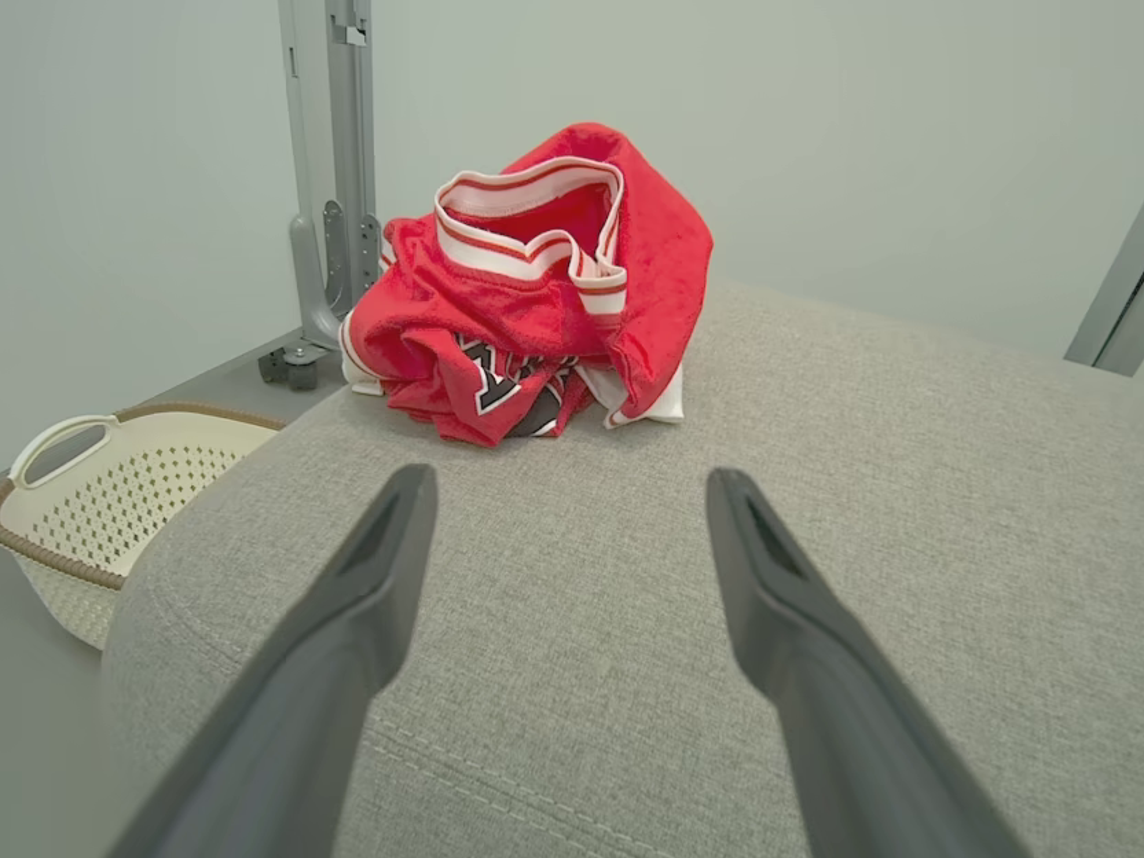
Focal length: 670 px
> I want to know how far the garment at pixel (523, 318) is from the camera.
31.5 cm
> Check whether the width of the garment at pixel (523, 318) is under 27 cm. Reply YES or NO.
YES
